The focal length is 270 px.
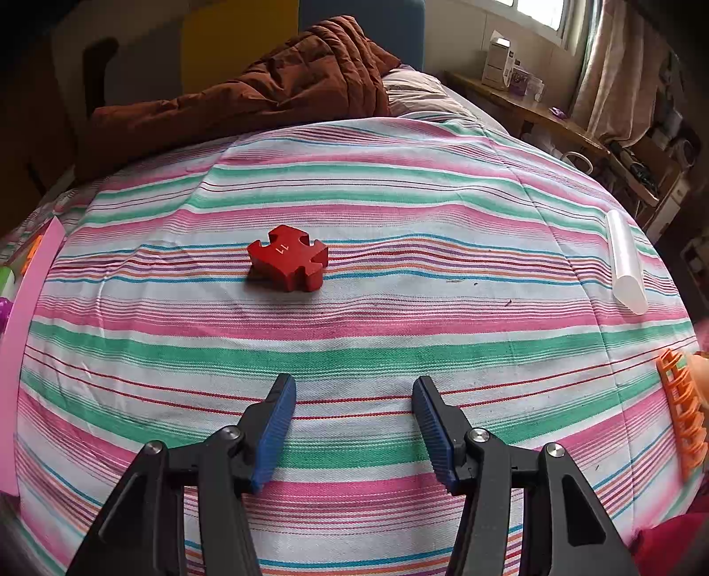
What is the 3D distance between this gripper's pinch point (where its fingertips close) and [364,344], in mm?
20

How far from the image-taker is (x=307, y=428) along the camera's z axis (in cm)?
11.0

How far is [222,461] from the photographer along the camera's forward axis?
0.061m

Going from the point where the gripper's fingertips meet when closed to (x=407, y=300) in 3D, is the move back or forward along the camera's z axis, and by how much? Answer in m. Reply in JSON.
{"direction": "forward", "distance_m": 0.019}

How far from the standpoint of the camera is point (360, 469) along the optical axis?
0.329 feet

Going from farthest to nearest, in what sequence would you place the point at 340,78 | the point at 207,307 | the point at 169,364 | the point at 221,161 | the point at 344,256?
1. the point at 340,78
2. the point at 221,161
3. the point at 344,256
4. the point at 207,307
5. the point at 169,364

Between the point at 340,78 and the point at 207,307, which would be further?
the point at 340,78

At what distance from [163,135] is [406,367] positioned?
1.228 ft

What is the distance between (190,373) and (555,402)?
19.7cm

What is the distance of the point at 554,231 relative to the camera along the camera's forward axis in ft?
0.651

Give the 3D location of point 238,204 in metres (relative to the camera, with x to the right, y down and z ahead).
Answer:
(-0.090, -0.083, 0.190)

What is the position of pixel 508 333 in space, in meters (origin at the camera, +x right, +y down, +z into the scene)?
(0.090, 0.014, 0.138)

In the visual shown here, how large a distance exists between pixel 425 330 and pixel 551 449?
0.088 meters

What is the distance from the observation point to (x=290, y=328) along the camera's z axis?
0.137 m

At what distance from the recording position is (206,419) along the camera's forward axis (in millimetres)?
106

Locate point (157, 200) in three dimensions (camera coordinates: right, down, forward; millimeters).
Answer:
(-186, -105, 196)

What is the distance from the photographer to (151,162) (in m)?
0.243

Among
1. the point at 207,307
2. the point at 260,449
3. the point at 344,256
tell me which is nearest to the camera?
the point at 260,449

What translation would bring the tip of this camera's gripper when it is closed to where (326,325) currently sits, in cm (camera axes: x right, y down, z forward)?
(-1.4, -2.9, 0.9)

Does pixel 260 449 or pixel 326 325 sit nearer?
pixel 260 449

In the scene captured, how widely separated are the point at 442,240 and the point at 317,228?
0.278 ft

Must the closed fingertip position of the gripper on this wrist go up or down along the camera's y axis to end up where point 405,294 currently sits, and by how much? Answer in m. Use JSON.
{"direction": "up", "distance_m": 0.045}

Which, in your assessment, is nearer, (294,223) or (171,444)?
(171,444)

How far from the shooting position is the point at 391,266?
6.30 inches

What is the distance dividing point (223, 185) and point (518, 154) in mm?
372

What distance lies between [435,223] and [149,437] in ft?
0.727

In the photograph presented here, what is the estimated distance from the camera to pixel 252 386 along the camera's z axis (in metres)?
0.118
